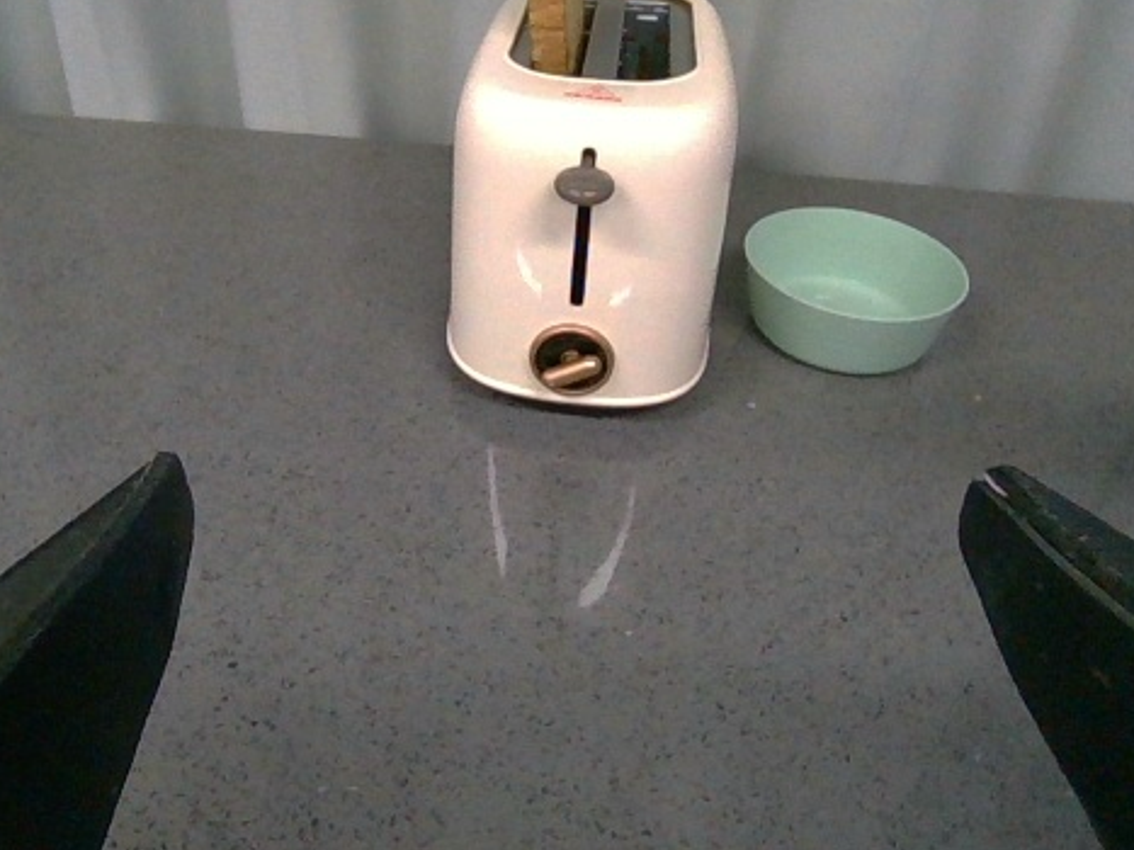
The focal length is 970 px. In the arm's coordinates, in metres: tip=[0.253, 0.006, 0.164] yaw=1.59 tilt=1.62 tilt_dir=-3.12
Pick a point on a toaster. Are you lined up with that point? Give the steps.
Toaster: pixel (593, 173)
Where the gripper would land if lowered straight down: below the image
Error right in the image ≈ 0.038 m
Error up in the image ≈ 0.284 m
Image right, in the arm's axes = (cos(yaw), sin(yaw)) = (cos(1.59), sin(1.59)) = (-0.019, 1.000)
Image up, in the arm's axes = (-sin(yaw), cos(yaw)) = (-1.000, -0.019)
Move = error right × image right + error up × image up = 0.038 × (-0.019, 1.000) + 0.284 × (-1.000, -0.019) = (-0.285, 0.033) m
Target = tip + move = (0.253, 0.006) + (-0.285, 0.033) = (-0.032, 0.039) m
Distance to move = √((-0.285)² + 0.033²) = 0.287 m
Lined up (within 0.02 m)? 0.287 ≥ 0.02, so no
